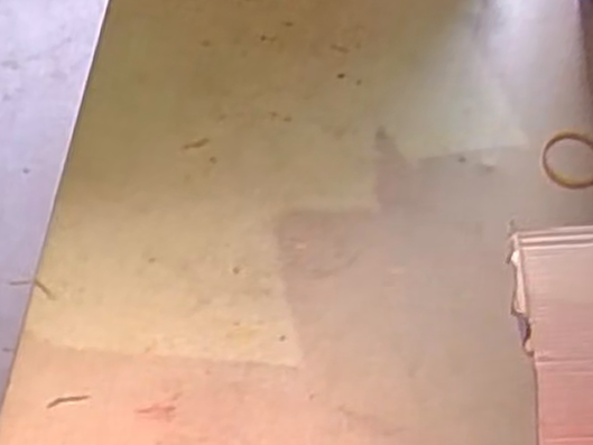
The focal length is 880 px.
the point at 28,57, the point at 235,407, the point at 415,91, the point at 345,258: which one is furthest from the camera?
the point at 28,57

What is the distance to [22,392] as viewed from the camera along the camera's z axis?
644mm

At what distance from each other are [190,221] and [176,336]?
0.103 meters

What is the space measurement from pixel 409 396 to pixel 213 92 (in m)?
0.322

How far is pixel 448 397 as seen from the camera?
646 mm

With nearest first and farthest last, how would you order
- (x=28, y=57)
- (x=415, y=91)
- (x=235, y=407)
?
(x=235, y=407), (x=415, y=91), (x=28, y=57)

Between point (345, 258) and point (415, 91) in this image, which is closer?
point (345, 258)

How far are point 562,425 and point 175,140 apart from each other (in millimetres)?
398

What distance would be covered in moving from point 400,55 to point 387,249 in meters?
0.203

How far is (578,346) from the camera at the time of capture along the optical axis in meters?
0.563

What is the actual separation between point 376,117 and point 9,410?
386 mm

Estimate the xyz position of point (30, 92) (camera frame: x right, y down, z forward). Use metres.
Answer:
(-0.498, -0.243, 1.680)

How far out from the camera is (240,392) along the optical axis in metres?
0.648

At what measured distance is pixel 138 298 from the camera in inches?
27.12

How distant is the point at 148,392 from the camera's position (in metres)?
0.647

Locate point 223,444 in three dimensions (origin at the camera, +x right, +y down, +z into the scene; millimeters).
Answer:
(-52, 158, 624)

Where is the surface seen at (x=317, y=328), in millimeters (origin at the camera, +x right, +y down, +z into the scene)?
(16, 82, 676)

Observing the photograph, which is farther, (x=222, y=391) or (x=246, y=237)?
(x=246, y=237)

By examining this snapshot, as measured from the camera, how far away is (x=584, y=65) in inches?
32.20

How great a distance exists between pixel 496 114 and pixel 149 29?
1.071 ft

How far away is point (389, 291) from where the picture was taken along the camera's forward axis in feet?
2.294

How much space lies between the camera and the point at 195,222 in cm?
72.5
